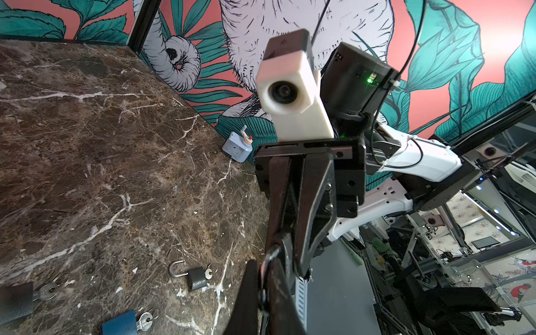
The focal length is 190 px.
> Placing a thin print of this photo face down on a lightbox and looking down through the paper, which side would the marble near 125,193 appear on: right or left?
right
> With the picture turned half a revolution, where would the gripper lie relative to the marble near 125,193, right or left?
left
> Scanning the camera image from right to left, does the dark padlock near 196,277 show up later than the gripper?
yes
